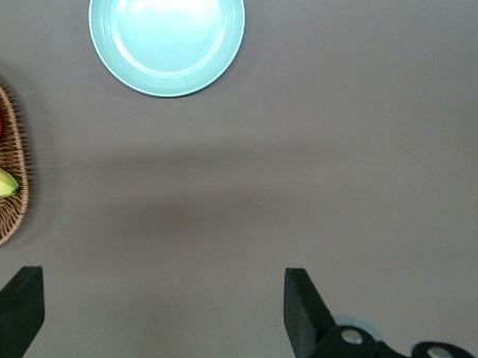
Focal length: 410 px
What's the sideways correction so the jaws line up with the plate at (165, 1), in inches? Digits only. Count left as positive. 0.9
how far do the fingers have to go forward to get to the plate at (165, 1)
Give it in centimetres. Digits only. 38.3
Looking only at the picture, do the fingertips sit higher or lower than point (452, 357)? higher
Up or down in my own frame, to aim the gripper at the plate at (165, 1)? up
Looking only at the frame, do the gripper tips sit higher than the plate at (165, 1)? no
